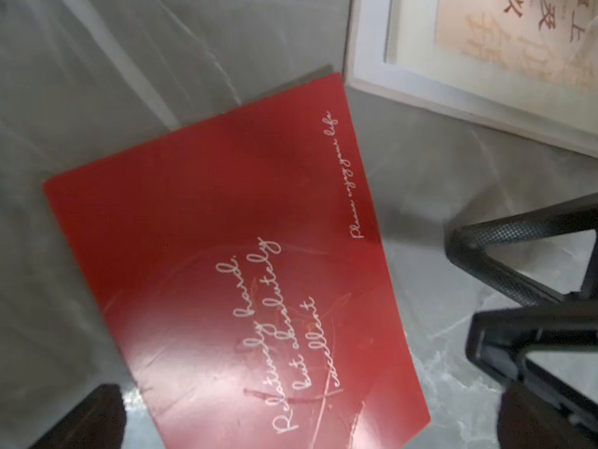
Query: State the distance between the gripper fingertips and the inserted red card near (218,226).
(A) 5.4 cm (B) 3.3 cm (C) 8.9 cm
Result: (A) 5.4 cm
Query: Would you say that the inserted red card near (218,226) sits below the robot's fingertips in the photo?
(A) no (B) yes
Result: (A) no
